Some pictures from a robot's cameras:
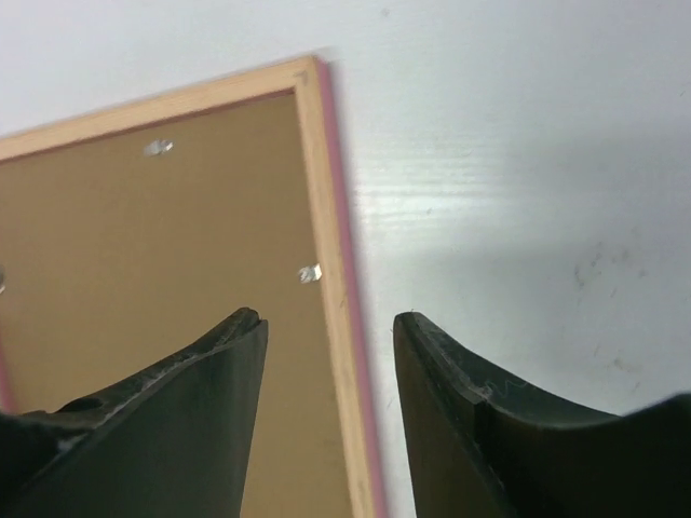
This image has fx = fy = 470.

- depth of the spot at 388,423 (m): 0.297
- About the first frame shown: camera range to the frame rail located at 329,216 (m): 0.283
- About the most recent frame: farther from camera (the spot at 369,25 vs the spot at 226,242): spot at 226,242
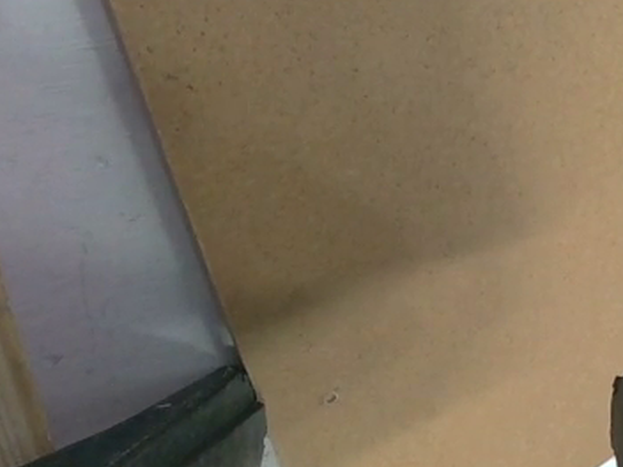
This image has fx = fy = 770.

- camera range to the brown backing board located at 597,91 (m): 0.157
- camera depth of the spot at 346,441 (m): 0.173
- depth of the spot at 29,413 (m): 0.130
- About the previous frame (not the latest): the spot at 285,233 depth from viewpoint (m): 0.301
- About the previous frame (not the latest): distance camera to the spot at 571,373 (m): 0.257
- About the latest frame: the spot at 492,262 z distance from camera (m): 0.167
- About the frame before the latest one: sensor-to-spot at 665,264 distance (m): 0.235
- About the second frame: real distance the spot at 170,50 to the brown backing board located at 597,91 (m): 0.090
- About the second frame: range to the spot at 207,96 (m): 0.120
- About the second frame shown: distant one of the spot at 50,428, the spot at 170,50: spot at 50,428
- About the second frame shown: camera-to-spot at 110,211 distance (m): 0.124
